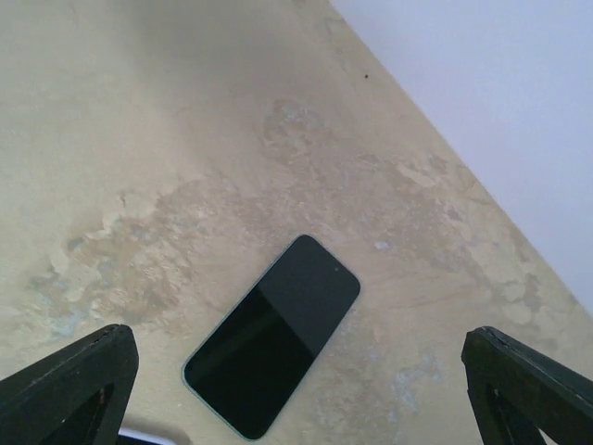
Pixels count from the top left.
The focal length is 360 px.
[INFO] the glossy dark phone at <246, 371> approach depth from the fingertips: 11 centimeters.
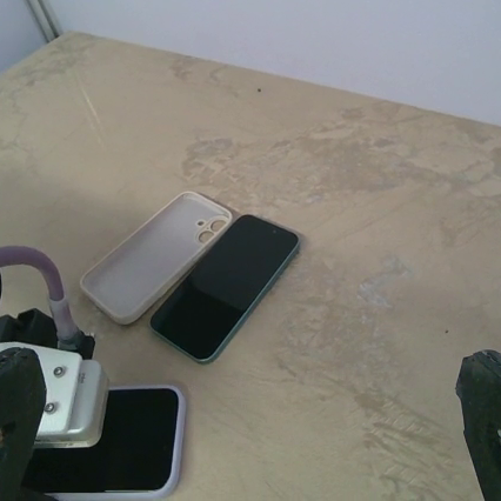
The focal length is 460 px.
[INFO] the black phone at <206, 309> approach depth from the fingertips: 25 centimeters.
